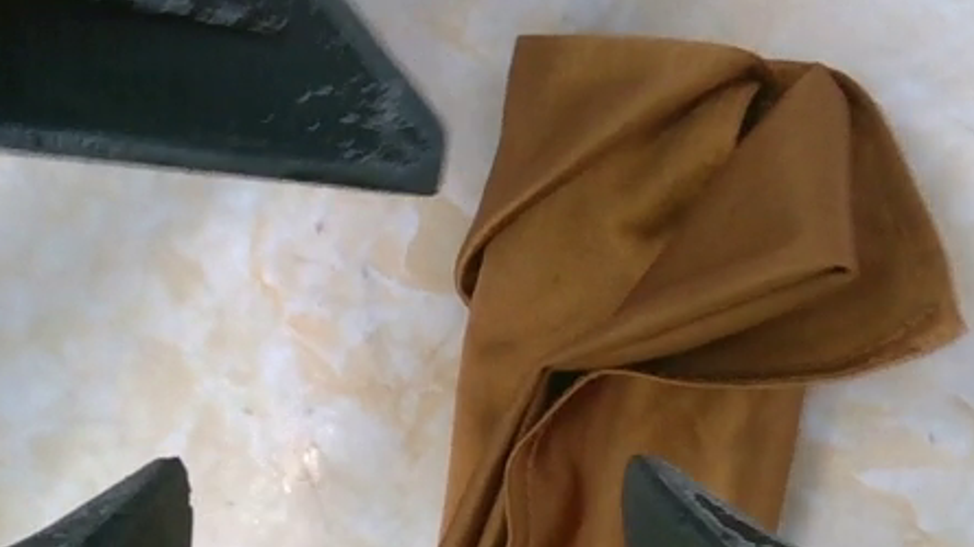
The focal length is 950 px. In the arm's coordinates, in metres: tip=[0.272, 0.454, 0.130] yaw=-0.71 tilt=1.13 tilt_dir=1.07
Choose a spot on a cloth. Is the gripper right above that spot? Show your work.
Cloth: pixel (705, 259)
Where the gripper would land: (558, 507)
Error right in the picture ~ 0.040 m
Error up in the picture ~ 0.052 m
Picture right, in the arm's axes = (cos(yaw), sin(yaw)) = (cos(-0.71), sin(-0.71)) = (0.758, -0.652)
Picture up, in the arm's axes = (-sin(yaw), cos(yaw)) = (0.652, 0.758)
Move = error right * picture right + error up * picture up = 0.040 * (0.758, -0.652) + 0.052 * (0.652, 0.758) = (0.064, 0.013) m
Target = tip + move = (0.272, 0.454) + (0.064, 0.013) = (0.336, 0.467) m
Distance to move = sqrt(0.064**2 + 0.013**2) = 0.065 m
Lined up (within 0.02 m)? 0.065 >= 0.02, so no
